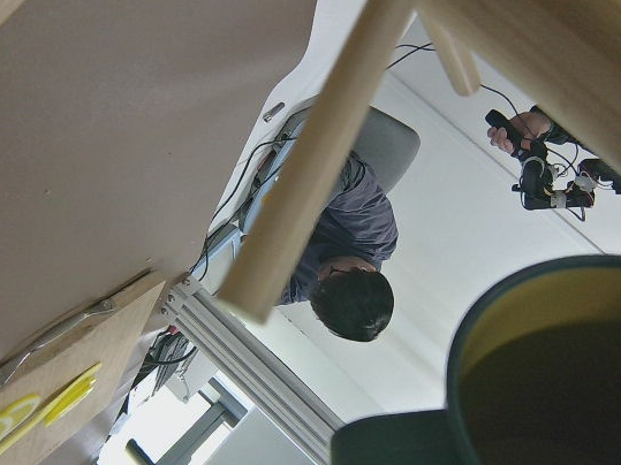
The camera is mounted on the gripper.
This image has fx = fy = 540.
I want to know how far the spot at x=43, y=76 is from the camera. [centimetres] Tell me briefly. The camera sees the spot at x=43, y=76 at a depth of 23.4 cm.
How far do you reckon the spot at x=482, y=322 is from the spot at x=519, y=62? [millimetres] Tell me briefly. Measured point to point, the spot at x=482, y=322 and the spot at x=519, y=62 are 61 mm apart.
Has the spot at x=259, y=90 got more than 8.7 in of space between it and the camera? Yes
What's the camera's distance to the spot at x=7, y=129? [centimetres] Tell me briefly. In camera coordinates, the spot at x=7, y=129 has a depth of 23.9 cm.
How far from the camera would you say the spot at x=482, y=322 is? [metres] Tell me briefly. The spot at x=482, y=322 sits 0.132 m from the camera.
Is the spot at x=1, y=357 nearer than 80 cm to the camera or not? Yes
